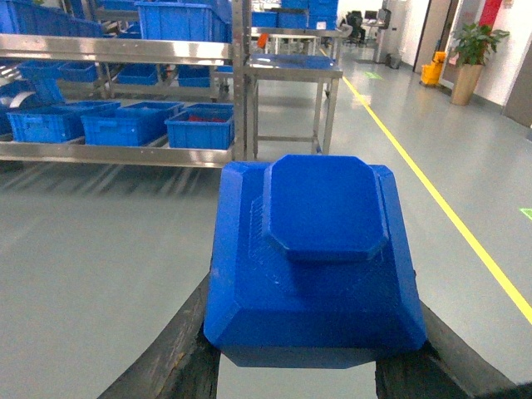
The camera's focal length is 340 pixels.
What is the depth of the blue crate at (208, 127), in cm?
187.5
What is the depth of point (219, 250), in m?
0.072
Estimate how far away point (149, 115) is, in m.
2.043
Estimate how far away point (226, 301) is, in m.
0.066
